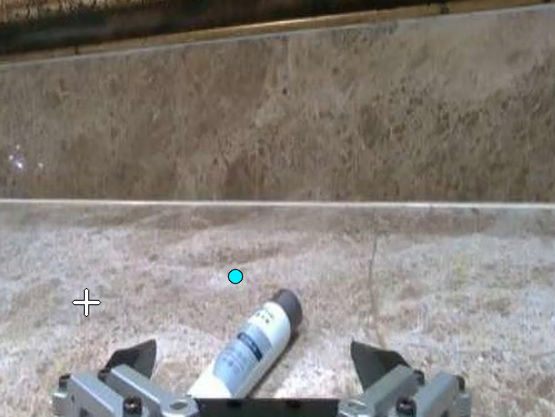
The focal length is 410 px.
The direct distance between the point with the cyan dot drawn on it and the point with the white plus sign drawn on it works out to 4.5 inches.
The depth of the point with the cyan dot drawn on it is 12.4 inches.
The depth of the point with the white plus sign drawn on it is 11.7 inches.
